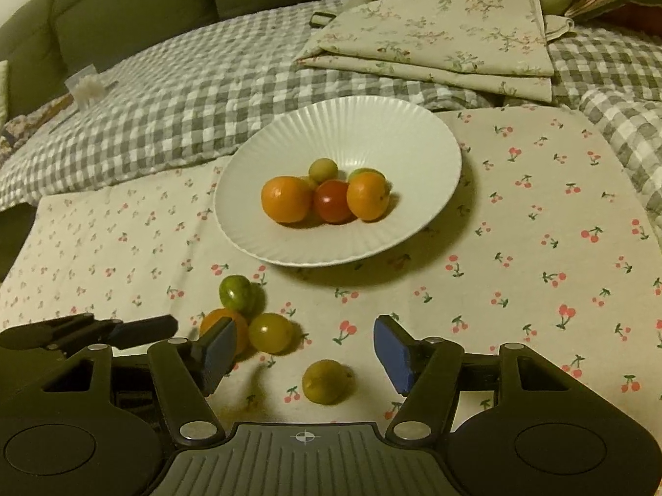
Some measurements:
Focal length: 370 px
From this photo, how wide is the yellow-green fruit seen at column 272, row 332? 3.1 cm
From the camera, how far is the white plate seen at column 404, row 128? About 32.5 cm.
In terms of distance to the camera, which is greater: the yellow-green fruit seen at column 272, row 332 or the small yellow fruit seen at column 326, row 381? It's the yellow-green fruit.
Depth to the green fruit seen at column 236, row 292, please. The green fruit seen at column 236, row 292 sits about 27.2 cm away.
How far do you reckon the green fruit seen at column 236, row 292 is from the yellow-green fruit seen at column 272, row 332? My estimate is 4.9 cm.
